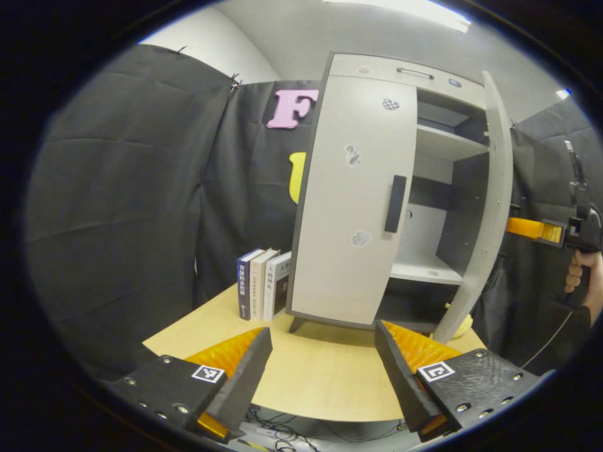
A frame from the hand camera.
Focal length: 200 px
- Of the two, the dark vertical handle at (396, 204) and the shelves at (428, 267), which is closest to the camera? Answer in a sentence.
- Measured from the camera, the closer of the dark vertical handle at (396, 204) and the shelves at (428, 267) is the dark vertical handle.
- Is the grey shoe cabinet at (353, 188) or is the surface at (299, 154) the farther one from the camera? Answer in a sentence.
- In terms of distance to the camera, between the grey shoe cabinet at (353, 188) and the surface at (299, 154) the larger belongs to the surface at (299, 154).
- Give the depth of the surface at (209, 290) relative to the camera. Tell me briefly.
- The surface at (209, 290) is at a depth of 118.6 centimeters.
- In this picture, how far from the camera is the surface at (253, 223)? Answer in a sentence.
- In this image, the depth of the surface at (253, 223) is roughly 109.9 centimeters.
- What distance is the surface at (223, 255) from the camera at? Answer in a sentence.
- In this image, the depth of the surface at (223, 255) is roughly 113.9 centimeters.
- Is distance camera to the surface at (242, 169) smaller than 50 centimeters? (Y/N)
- N.
